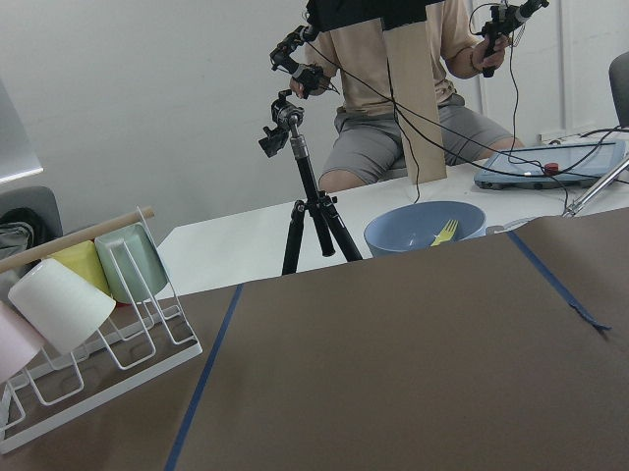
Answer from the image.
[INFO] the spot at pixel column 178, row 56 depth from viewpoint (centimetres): 230.8
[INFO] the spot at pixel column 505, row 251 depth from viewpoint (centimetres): 59.3
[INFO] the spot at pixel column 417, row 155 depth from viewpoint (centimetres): 118.3
